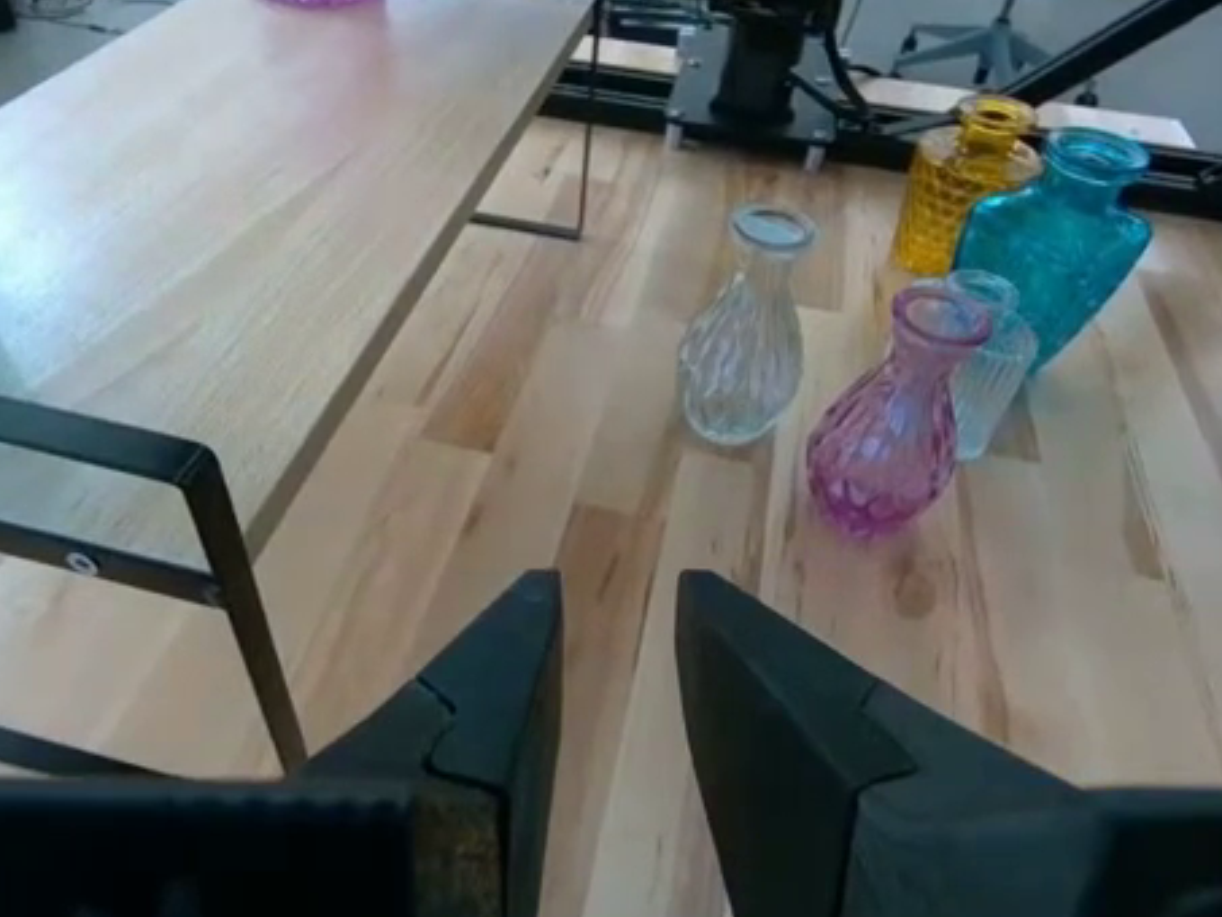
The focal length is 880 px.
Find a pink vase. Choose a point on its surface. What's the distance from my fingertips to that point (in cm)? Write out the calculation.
Where the fingertips would meet: at (631, 610), depth ≈ 11.0 cm
Pink vase: at (883, 438), depth ≈ 36.2 cm
Ahead = object depth - fingertip depth = 36.2 - 11.0 = 25.2 cm
Right of the fingertips ≈ 12.8 cm
Down from the fingertips ≈ -2.7 cm
Straight-line distance = √(ahead² + right² + down²) = √(25.2² + 12.8² + (-2.7)²) = 28.4 cm
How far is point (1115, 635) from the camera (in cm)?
36.5
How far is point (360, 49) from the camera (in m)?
0.399
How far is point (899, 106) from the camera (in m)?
0.691
